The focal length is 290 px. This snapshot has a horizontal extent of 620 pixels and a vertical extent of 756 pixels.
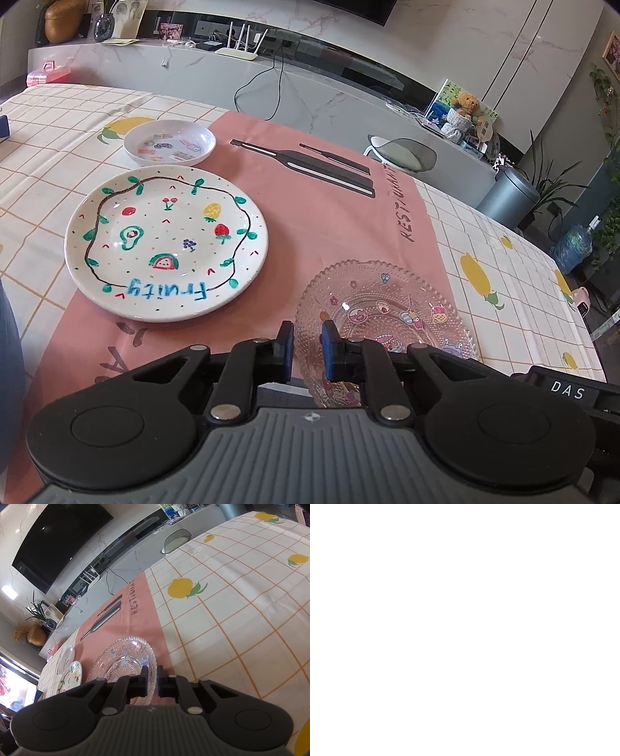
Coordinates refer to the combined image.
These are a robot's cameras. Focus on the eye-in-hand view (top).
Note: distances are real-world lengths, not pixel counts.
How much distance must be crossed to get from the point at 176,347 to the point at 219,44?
1503 millimetres

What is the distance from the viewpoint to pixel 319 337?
0.164 m

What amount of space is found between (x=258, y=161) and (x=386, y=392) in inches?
10.53

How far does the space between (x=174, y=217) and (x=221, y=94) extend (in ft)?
4.123

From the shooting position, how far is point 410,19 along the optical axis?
98.7 centimetres

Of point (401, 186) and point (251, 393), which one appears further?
point (401, 186)

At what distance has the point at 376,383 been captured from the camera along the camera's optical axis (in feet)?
0.238

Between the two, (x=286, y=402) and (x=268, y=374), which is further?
(x=286, y=402)

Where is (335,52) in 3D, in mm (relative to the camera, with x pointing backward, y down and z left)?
(-1188, -1048, -122)

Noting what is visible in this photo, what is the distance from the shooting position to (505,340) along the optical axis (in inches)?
9.42

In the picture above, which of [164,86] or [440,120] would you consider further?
[440,120]

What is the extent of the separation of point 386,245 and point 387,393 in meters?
0.209

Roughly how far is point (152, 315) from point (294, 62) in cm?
145.9

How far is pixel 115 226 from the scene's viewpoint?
166 mm

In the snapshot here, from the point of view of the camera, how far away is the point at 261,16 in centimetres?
105.4

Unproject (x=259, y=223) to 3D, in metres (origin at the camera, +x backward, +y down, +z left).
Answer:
(-0.205, -0.026, 0.037)

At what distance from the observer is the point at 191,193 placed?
212mm

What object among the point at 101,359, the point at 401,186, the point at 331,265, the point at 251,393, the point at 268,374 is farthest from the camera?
the point at 401,186

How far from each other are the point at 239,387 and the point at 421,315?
6.83 inches

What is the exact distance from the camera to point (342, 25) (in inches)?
42.03

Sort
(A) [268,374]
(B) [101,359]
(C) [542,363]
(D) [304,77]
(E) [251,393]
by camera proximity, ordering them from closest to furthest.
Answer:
1. (E) [251,393]
2. (A) [268,374]
3. (B) [101,359]
4. (C) [542,363]
5. (D) [304,77]

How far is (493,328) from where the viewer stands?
244 millimetres

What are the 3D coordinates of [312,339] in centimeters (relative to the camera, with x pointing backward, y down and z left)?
(-16.2, 4.5, -0.1)
